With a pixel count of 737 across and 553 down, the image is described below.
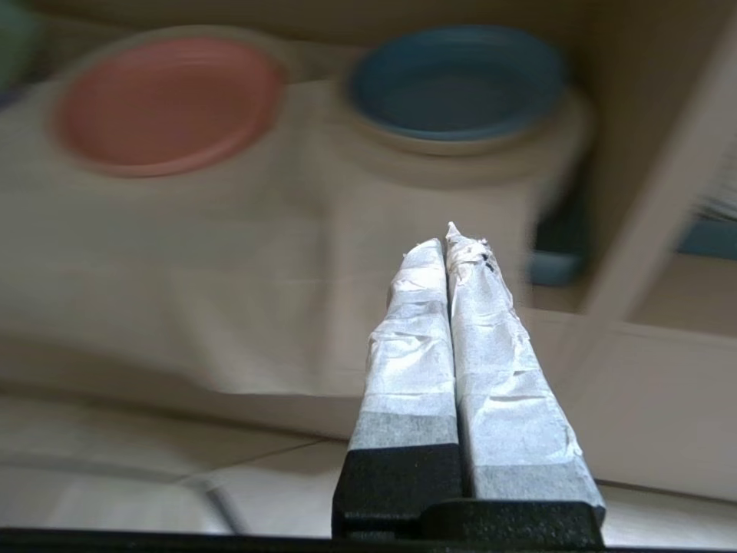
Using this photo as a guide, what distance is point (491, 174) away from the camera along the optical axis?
0.376m

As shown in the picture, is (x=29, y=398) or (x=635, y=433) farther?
(x=29, y=398)

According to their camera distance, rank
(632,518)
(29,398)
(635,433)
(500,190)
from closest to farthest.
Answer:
(500,190)
(635,433)
(632,518)
(29,398)

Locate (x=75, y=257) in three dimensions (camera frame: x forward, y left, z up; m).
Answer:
(0.447, 0.253, 0.016)

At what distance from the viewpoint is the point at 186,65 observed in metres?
0.512

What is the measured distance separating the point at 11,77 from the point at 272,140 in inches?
10.51

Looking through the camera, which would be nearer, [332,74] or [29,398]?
[332,74]

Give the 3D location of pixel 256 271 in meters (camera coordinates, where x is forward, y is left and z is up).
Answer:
(0.420, 0.092, 0.004)

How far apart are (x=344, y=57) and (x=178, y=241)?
262mm

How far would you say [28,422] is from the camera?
799 millimetres

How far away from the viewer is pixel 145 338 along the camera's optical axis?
498 mm

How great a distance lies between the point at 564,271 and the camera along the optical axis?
1.277 ft

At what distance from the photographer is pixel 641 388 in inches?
18.07

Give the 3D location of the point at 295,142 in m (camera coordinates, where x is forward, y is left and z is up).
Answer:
(0.427, 0.062, 0.114)

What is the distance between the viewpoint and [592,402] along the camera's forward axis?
1.631 feet

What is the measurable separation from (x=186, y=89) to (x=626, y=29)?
395mm

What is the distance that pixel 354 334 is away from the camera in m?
0.429

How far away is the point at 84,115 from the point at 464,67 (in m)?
0.356

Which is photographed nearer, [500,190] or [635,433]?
[500,190]

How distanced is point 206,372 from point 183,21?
0.435 m

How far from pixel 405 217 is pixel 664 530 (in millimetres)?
605

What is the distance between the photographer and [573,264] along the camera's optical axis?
38.3 centimetres

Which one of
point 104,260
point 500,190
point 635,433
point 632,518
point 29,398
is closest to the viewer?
point 500,190
